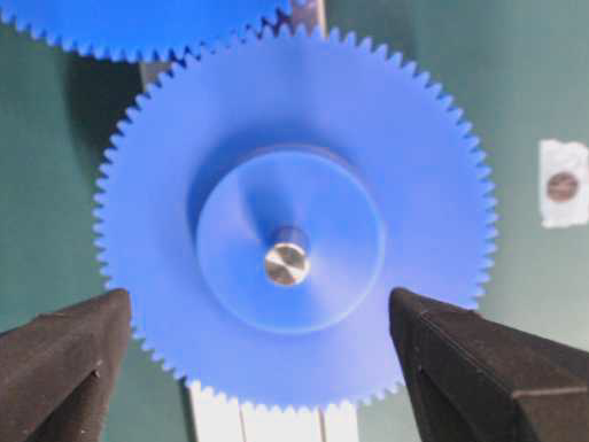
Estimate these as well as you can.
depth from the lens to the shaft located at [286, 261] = 20 cm
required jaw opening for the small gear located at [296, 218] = 6 cm
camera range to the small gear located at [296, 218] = 21 cm
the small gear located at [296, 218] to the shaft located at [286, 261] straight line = 2 cm
